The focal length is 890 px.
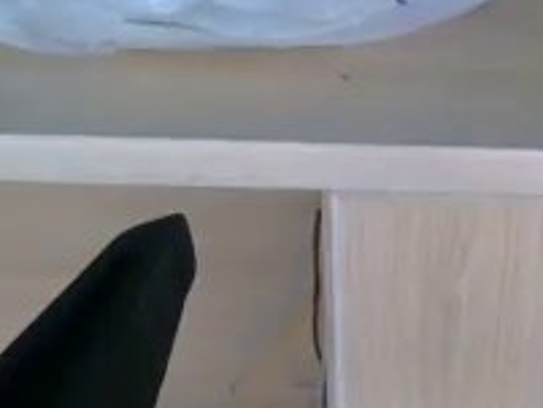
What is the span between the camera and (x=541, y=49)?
359mm

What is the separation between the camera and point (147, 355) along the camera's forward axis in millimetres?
117

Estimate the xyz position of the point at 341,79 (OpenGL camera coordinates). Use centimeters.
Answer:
(2.7, 4.6, -34.0)

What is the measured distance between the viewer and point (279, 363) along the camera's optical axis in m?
0.956

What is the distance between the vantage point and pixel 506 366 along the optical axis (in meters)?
0.346

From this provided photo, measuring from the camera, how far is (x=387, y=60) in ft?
1.161

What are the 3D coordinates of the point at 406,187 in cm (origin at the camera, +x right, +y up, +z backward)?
(4.5, 0.5, -29.5)

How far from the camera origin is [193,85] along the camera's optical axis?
339 mm

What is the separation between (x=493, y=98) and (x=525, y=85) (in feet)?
0.060

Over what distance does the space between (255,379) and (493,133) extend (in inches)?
28.30

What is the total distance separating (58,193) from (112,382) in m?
0.797

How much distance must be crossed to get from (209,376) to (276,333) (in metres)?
0.103

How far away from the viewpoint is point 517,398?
0.355m

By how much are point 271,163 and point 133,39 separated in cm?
8.1

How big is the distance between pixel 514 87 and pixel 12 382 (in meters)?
0.267

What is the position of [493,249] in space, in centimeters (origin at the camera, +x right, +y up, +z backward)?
(8.0, -1.7, -31.2)

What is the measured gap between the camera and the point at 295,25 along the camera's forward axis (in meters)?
0.328

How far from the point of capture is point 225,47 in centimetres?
36.4
